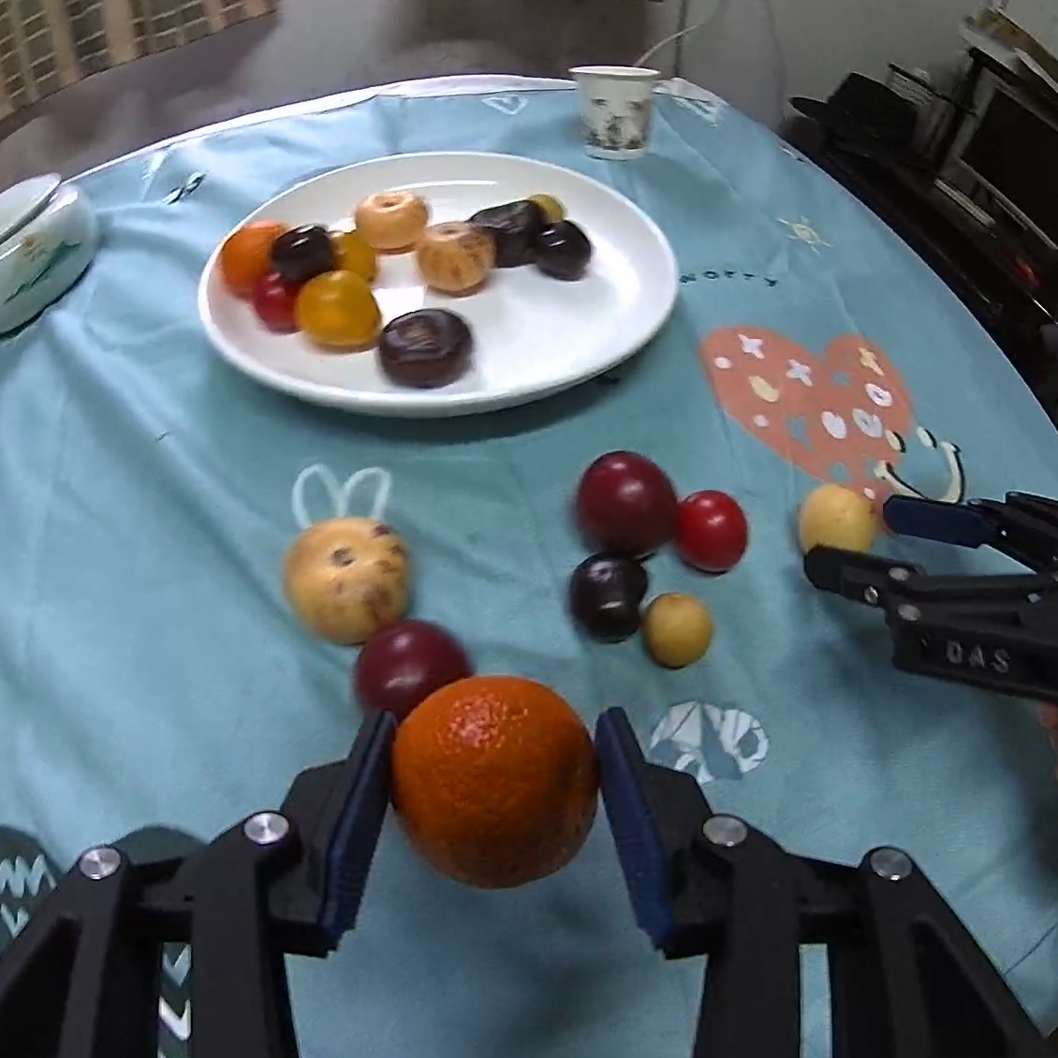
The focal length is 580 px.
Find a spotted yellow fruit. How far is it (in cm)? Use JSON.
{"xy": [347, 578], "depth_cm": 18.4}
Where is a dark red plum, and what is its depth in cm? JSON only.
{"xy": [408, 667], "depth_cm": 16.8}
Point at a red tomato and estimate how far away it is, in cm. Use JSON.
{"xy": [710, 528], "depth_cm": 20.5}
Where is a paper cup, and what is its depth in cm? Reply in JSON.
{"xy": [614, 110], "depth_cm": 34.3}
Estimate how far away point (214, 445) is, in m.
0.24
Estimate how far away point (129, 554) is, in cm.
21.3
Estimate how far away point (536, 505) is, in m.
0.23
